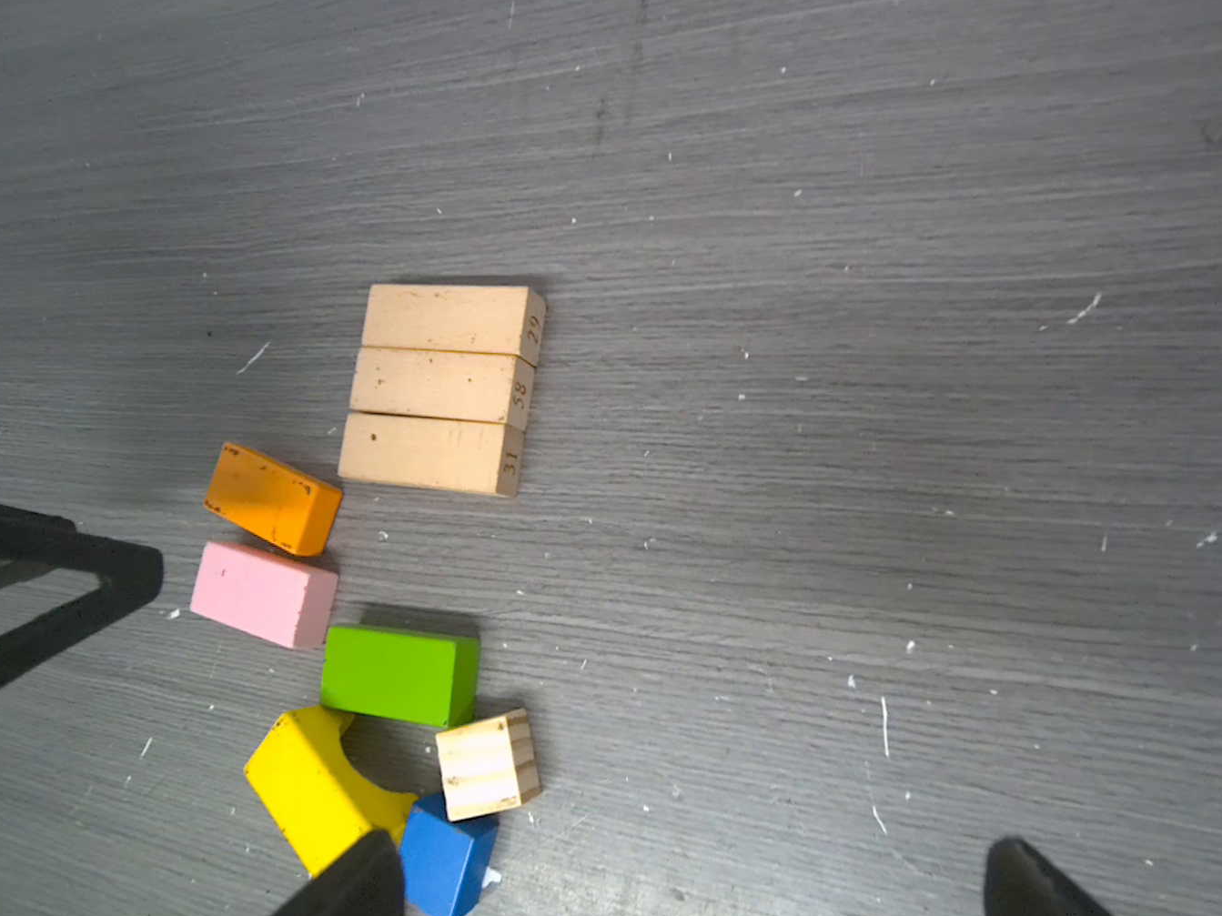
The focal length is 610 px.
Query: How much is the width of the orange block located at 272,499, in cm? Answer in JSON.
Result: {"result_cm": 3.0}
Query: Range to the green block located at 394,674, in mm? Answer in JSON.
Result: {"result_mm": 229}
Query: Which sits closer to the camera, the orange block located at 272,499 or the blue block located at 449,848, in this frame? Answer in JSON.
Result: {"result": "blue block"}
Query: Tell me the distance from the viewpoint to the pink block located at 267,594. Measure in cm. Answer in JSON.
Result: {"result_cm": 25.1}
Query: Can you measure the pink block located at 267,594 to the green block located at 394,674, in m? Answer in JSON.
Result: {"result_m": 0.072}
